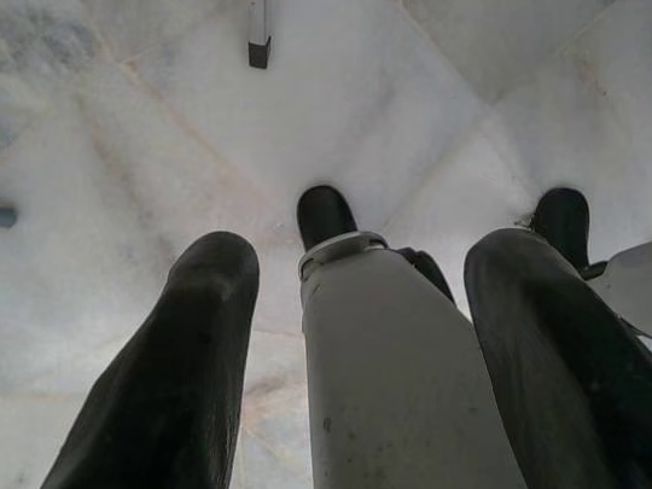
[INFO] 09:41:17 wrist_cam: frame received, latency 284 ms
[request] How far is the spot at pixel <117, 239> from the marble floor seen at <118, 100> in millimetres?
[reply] About 168 mm
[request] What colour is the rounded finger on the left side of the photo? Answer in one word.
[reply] black
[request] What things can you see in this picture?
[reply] gripper fingers, marble floor, a metal leg with a dark end
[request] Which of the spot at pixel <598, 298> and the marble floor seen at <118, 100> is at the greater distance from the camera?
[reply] The marble floor seen at <118, 100>
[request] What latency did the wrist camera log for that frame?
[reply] The logged latency was 284 ms.
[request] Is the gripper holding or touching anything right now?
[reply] no, nothing
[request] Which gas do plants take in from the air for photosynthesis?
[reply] carbon dioxide
